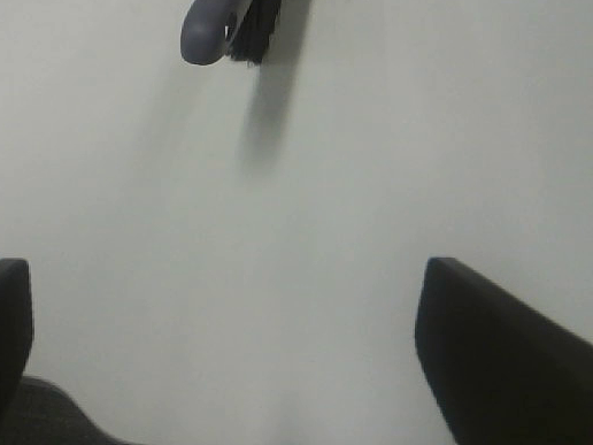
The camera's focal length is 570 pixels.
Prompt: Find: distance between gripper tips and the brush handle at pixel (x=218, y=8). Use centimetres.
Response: 24.0

